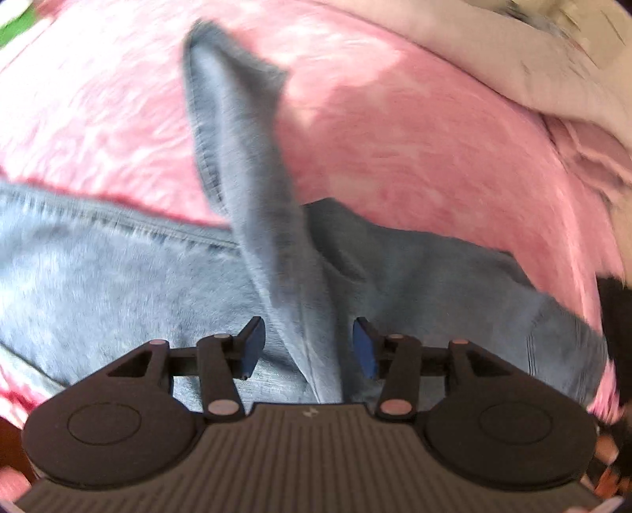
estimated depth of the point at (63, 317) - 158 mm.
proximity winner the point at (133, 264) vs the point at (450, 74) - The point at (133, 264).
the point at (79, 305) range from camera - 167 mm.
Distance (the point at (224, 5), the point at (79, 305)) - 523 mm.
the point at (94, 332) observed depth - 165 mm.
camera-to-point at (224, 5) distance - 375 mm.
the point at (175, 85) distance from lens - 276 mm.
